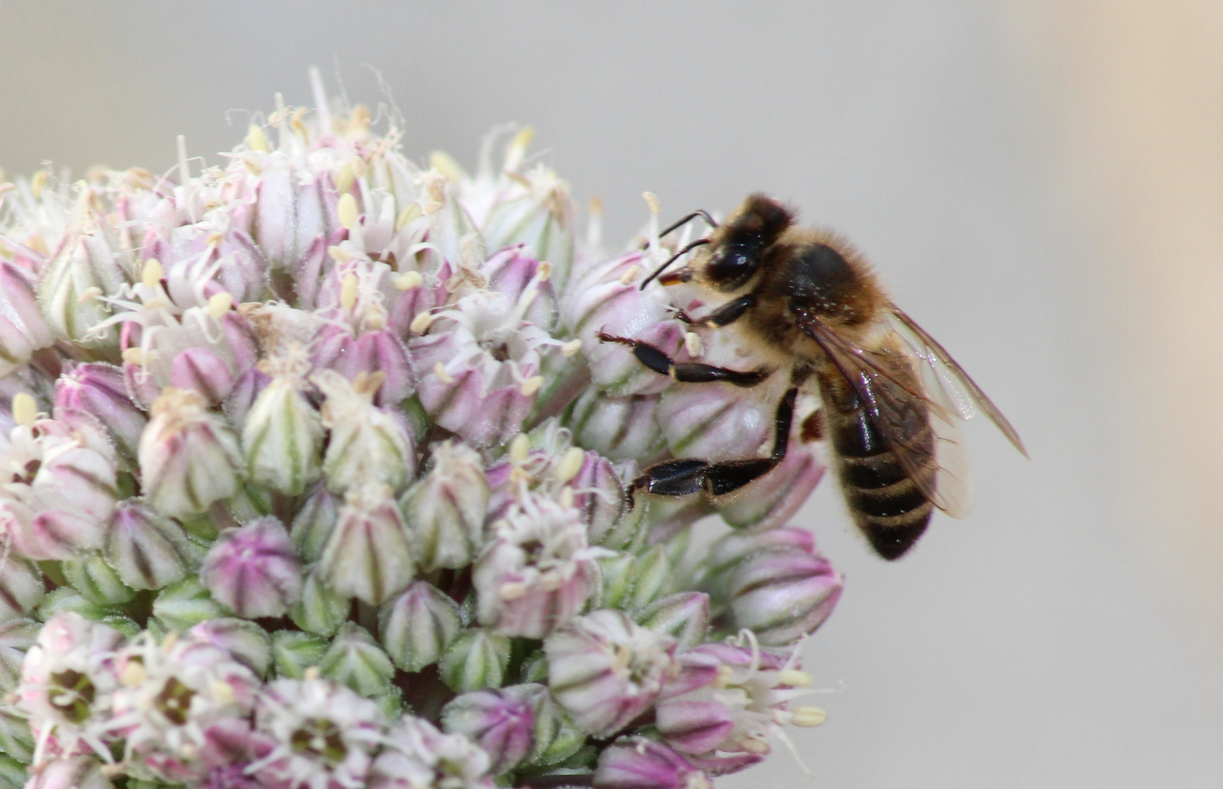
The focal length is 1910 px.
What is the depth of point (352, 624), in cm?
5.6
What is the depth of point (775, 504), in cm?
6.7
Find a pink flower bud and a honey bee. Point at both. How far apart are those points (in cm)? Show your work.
Pink flower bud: at (534, 569), depth ≈ 5.5 cm
Honey bee: at (842, 360), depth ≈ 6.3 cm
Gap in the image plane ≈ 1.2 cm
Depth gap = 6.3 - 5.5 = 0.8 cm
Straight-line distance = sqrt(gap in the image plane^2 + depth gap^2) = sqrt(1.2^2 + 0.8^2) = 1.4 cm
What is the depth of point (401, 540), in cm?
5.5
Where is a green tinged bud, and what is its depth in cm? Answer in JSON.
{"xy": [282, 437], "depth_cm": 5.6}
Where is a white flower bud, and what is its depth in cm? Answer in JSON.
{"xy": [188, 455], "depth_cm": 5.5}
